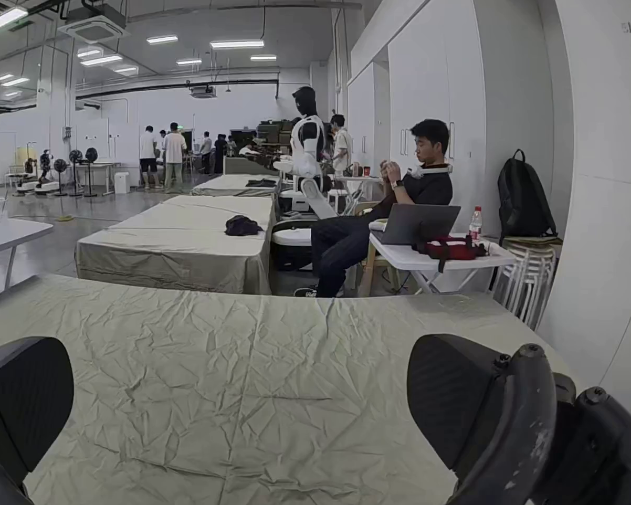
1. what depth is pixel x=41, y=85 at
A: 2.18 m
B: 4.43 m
B
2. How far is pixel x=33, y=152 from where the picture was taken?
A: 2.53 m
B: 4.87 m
B
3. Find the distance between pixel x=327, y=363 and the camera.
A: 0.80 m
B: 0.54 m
A
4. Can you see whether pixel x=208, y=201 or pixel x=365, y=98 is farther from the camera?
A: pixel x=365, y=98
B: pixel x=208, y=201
A
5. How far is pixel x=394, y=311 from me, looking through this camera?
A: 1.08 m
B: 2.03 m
A
